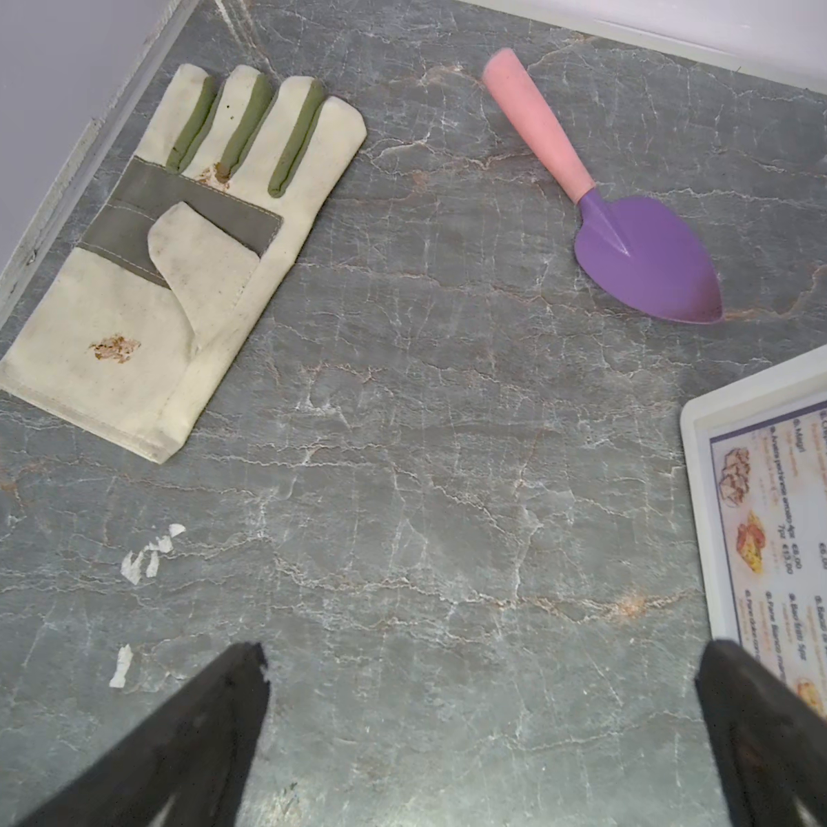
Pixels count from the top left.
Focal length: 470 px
[request] If every pixel's x is replaced by the image width minus x, which side of the work glove does the pink handle land on, right or left?
[reply] left
[request] Which side of the photo, top or bottom, should a crop start from so that the work glove disappears before the pink handle?
[reply] bottom
[request] From which side of the photo should a sideways-moving cover start so that the pink handle stays visible longer than the work glove, right or left?
[reply] left
